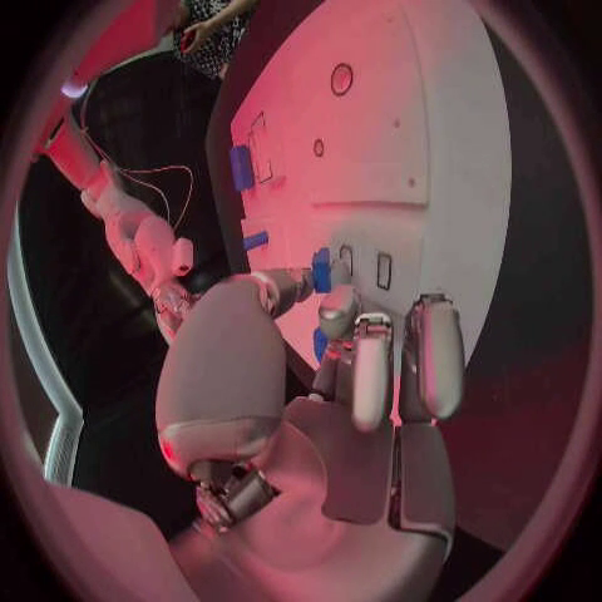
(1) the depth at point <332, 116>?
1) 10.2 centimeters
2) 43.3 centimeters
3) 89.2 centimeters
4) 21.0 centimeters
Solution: 1
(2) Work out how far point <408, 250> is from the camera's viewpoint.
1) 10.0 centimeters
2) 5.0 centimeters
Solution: 1
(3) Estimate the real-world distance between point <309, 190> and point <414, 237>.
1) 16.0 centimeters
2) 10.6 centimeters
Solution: 2
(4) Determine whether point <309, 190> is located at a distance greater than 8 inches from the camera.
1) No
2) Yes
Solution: 1
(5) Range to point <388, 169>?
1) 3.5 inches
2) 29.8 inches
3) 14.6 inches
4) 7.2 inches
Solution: 1
